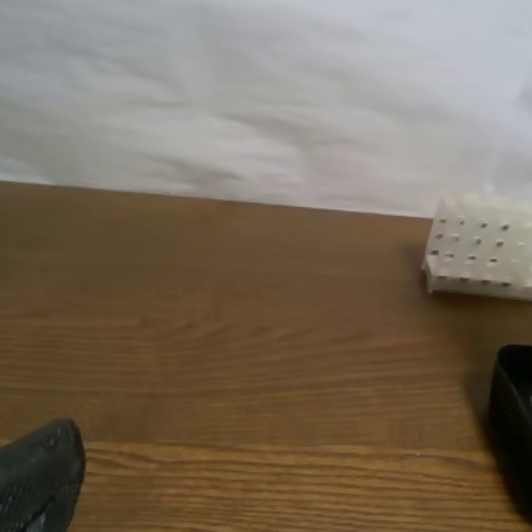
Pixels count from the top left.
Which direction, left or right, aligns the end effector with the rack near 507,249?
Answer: Easy: right.
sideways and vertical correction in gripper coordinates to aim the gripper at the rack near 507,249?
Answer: Move 0.18 metres right and 0.12 metres down.
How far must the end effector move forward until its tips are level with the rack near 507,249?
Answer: About 0.37 metres along the axis.
